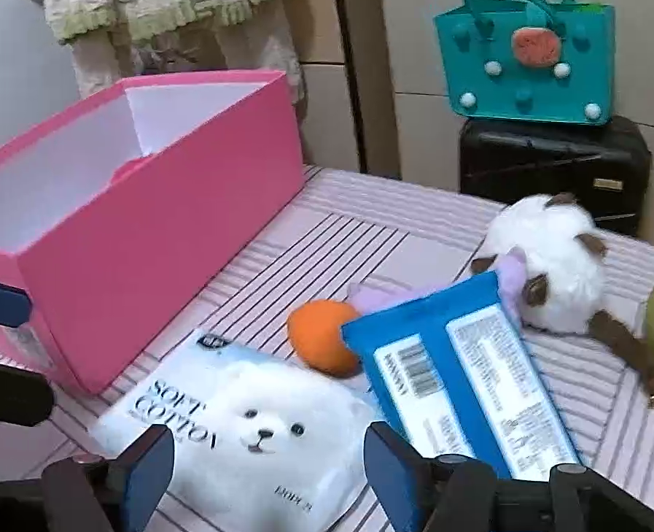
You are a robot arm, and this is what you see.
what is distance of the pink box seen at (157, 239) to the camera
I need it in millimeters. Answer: Around 332mm.
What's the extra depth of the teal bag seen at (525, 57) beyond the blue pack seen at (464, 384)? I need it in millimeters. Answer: 581mm behind.
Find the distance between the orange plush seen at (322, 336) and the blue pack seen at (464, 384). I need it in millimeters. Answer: Best guess: 84mm.
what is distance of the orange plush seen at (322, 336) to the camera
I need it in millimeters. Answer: About 286mm from the camera.
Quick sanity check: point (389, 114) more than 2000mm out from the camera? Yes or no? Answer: no
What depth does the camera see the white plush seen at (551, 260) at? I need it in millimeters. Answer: The camera is 281mm from the white plush seen at (551, 260).
